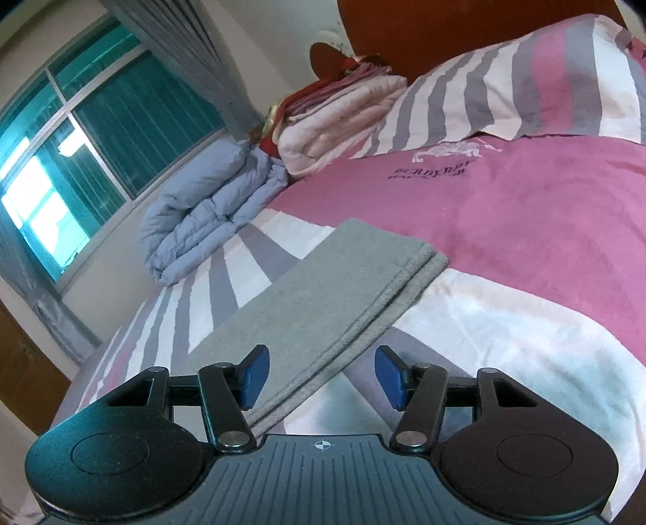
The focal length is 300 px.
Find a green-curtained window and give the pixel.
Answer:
(81, 133)

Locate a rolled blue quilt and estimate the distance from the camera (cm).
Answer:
(210, 214), 86.0 cm

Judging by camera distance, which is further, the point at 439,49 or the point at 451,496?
the point at 439,49

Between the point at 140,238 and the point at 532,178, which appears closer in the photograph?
the point at 532,178

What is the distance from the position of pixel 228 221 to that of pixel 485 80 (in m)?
0.79

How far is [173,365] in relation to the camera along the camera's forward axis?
403mm

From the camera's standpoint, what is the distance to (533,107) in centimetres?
29.5

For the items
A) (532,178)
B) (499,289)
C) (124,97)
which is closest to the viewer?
(499,289)

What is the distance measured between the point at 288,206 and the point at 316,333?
1.687 feet

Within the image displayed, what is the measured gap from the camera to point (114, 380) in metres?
0.57

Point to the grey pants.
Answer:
(323, 299)

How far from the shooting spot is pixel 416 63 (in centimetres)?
78.4

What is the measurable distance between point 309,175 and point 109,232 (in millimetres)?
1362

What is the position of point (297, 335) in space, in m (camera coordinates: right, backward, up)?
(-0.015, -0.252, -0.051)

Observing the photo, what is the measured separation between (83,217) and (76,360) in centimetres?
87.2

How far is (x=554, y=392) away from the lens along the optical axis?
9.9 cm

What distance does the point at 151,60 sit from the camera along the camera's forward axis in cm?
135.3

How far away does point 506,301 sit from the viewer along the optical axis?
15.8 centimetres

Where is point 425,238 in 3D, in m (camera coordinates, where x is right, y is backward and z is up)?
(0.103, -0.270, 0.034)

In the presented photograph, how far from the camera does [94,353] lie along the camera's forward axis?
1.13 metres
